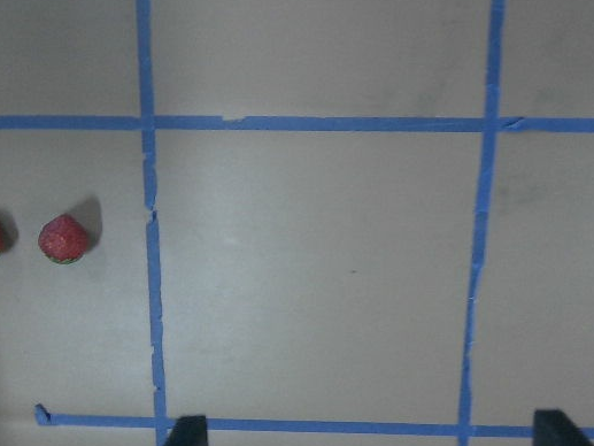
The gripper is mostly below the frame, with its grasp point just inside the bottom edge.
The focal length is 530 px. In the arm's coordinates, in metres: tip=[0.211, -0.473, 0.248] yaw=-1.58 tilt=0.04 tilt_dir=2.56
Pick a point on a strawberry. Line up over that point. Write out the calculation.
Strawberry: pixel (63, 237)
Spot straight below the gripper: (352, 265)
Error right in the picture ~ -0.203 m
Error up in the picture ~ 0.030 m
Picture right, in the arm's axes = (cos(yaw), sin(yaw)) = (cos(-1.58), sin(-1.58)) = (-0.009, -1.000)
Picture up, in the arm's axes = (-sin(yaw), cos(yaw)) = (1.000, -0.009)
Move = error right * picture right + error up * picture up = -0.203 * (-0.009, -1.000) + 0.030 * (1.000, -0.009) = (0.032, 0.203) m
New position = tip + move = (0.211, -0.473) + (0.032, 0.203) = (0.243, -0.270) m
Distance to move = sqrt(0.032**2 + 0.203**2) = 0.206 m
Lined up before the move (within 0.02 m)? 0.206 >= 0.02, so no
